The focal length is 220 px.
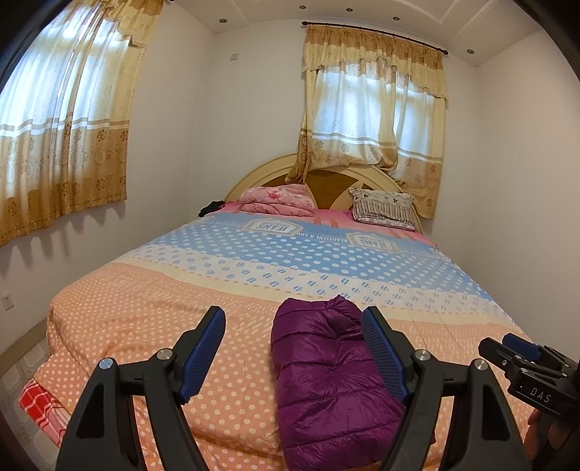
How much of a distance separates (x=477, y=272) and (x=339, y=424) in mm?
2200

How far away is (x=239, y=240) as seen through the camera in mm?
1021

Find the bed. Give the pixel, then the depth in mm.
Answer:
(145, 319), 423 mm

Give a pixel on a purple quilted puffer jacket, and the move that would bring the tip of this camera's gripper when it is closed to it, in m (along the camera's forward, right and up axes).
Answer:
[326, 377], offset (0.138, 0.049, -0.143)

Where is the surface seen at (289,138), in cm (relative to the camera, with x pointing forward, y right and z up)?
(188.2, -1.6, 101.4)

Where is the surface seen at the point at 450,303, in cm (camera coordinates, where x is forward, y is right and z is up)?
(63.2, 56.6, -19.6)

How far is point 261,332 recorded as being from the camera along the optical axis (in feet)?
1.525

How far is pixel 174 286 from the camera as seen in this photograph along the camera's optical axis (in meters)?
0.579

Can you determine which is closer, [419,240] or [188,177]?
[419,240]

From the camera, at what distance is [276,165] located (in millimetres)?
1963

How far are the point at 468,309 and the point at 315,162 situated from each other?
1662mm

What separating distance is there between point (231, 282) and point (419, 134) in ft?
6.777

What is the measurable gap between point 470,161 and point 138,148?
3.027m

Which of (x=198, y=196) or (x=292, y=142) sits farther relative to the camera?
(x=198, y=196)

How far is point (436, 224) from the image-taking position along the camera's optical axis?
186.4 cm

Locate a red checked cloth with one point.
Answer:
(40, 402)

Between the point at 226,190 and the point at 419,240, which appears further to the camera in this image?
the point at 226,190

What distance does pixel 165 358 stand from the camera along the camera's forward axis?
67 mm

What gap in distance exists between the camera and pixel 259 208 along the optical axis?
1.583m

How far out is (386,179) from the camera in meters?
1.823
